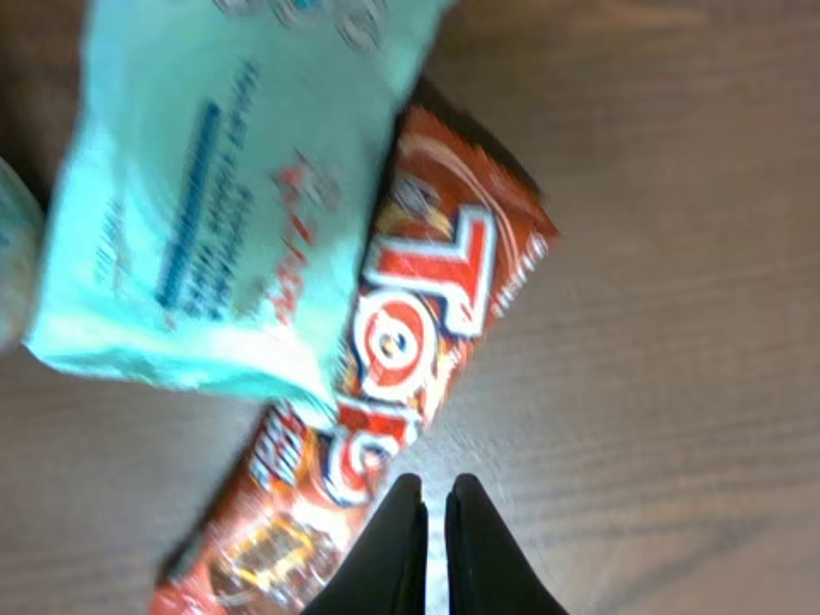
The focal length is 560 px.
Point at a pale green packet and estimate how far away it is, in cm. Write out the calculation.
Position in the image: (246, 91)
Edge pixels: (70, 148), (372, 209)
Size in the image = sqrt((372 - 70)^2 + (209 - 148)^2) = 308 px
Real size ≈ 7.2 cm
Distance from the camera = focal length * real size / size in the image = 560 * 7.2 / 308 = 13.1 cm
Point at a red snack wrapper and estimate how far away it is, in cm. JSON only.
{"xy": [463, 228], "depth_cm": 14.4}
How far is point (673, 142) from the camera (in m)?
0.171
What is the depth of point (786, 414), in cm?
20.4
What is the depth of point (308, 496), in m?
0.163
